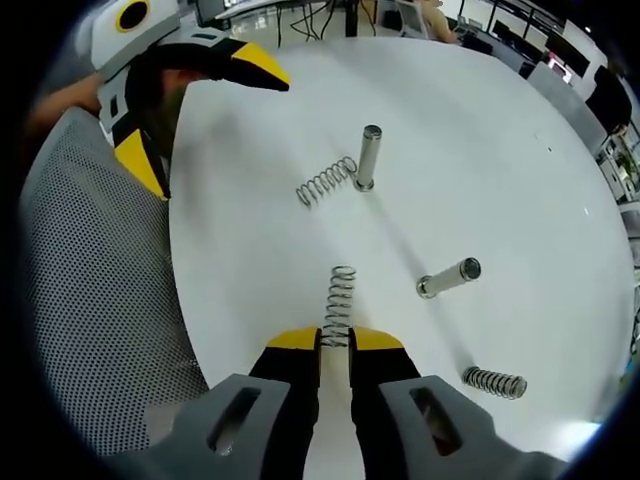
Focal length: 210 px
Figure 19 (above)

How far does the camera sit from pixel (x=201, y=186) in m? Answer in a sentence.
Along the camera's viewing axis, pixel (x=201, y=186) is 0.179 meters out.

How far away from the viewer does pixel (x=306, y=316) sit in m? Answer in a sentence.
In camera coordinates, pixel (x=306, y=316) has a depth of 0.133 meters.

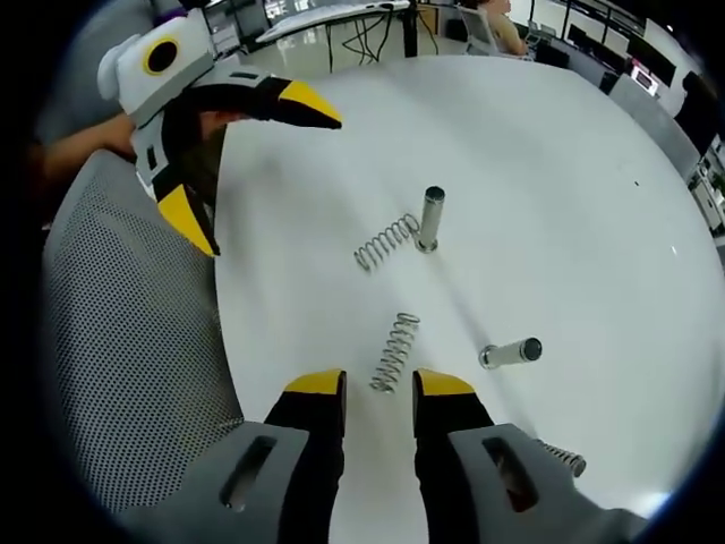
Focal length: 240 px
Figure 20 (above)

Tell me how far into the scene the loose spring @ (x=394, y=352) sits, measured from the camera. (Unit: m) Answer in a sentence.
Looking through the camera, the loose spring @ (x=394, y=352) is about 0.149 meters away.

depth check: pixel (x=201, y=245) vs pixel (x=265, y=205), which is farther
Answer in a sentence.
Ranking pixel (x=201, y=245) and pixel (x=265, y=205) by depth, the farther comes out as pixel (x=265, y=205).

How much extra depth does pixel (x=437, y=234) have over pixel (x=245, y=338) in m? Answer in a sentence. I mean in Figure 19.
The depth gap between pixel (x=245, y=338) and the farther pixel (x=437, y=234) is 0.025 meters.

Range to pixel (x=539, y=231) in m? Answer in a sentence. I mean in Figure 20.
As far as I can tell, pixel (x=539, y=231) is 0.174 meters from the camera.

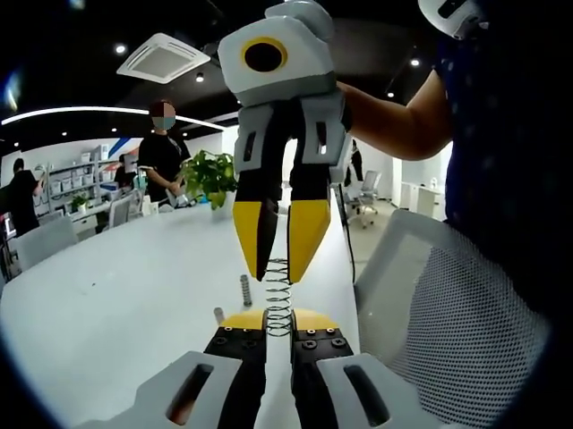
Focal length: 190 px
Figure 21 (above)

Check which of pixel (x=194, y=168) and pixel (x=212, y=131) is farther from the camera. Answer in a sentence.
Of pixel (x=194, y=168) and pixel (x=212, y=131), the more distant from the viewpoint is pixel (x=212, y=131).

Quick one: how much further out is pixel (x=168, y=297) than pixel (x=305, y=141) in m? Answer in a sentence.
Along the optical axis, pixel (x=168, y=297) is offset behind pixel (x=305, y=141) by 0.192 meters.

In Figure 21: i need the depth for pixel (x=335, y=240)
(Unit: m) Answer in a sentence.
The distance from the camera to pixel (x=335, y=240) is 0.570 meters.

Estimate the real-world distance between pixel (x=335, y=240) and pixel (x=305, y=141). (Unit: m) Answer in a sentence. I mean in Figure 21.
The real-world distance between pixel (x=335, y=240) and pixel (x=305, y=141) is approximately 0.492 meters.

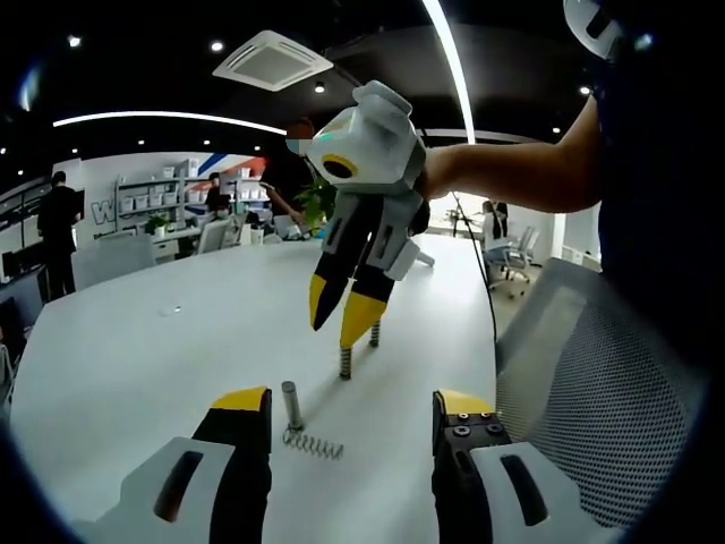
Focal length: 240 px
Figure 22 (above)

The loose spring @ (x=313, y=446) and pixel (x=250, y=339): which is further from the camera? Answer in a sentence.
Between the loose spring @ (x=313, y=446) and pixel (x=250, y=339), the more distant from the lens is pixel (x=250, y=339).

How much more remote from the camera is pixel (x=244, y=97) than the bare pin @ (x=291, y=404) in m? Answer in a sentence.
The depth of pixel (x=244, y=97) minus the depth of the bare pin @ (x=291, y=404) comes out to 2.665 meters.

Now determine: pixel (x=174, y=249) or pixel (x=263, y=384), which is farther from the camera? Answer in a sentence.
Ranking pixel (x=174, y=249) and pixel (x=263, y=384) by depth, the farther comes out as pixel (x=174, y=249).

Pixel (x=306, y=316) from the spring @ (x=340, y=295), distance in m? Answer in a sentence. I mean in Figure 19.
Measured point to point, pixel (x=306, y=316) and the spring @ (x=340, y=295) are 0.027 meters apart.

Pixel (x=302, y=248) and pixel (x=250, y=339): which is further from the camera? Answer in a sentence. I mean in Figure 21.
As for pixel (x=302, y=248) and pixel (x=250, y=339), the farther away is pixel (x=302, y=248).

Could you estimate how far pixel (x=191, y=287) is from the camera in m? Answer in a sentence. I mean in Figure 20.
The camera's distance to pixel (x=191, y=287) comes out to 0.188 meters.

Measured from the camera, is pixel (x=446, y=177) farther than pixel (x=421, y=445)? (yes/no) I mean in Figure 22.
Yes

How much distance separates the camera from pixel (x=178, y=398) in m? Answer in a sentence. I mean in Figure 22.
The distance between the lens and pixel (x=178, y=398) is 0.197 meters.

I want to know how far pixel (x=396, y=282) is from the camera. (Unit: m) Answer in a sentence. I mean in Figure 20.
The range from the camera to pixel (x=396, y=282) is 0.170 meters.

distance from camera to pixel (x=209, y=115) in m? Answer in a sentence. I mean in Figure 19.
Along the camera's viewing axis, pixel (x=209, y=115) is 0.230 meters out.

